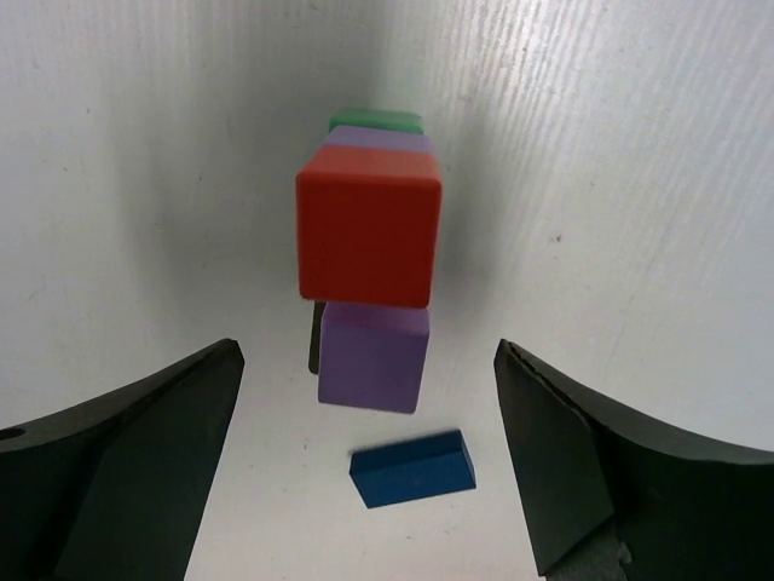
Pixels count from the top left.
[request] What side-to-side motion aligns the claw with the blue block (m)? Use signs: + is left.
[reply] -0.027
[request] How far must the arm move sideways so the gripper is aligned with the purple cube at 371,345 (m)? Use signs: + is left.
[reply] -0.002
